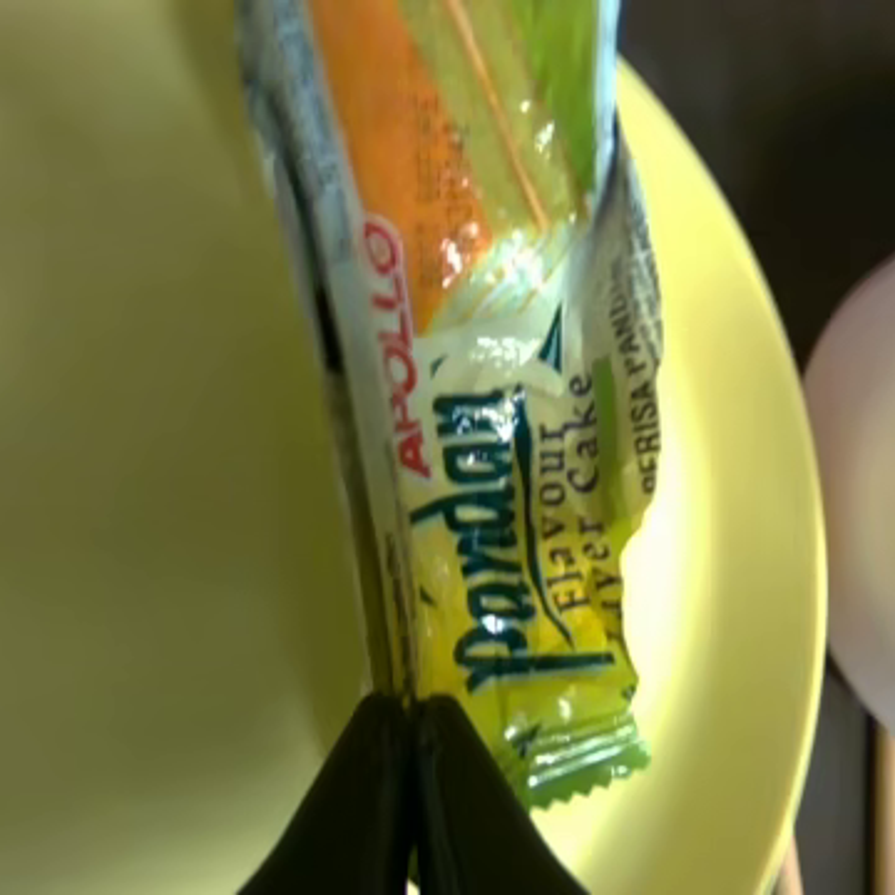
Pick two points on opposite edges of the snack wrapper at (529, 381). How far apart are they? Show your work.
Physical size ≈ 4.0 cm
Endpoints: (354, 408), (659, 362)
Size in the image = √((659 − 354)² + (408 − 362)²) = 308 px
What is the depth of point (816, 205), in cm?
15.7
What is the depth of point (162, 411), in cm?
11.4
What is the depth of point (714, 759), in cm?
12.1
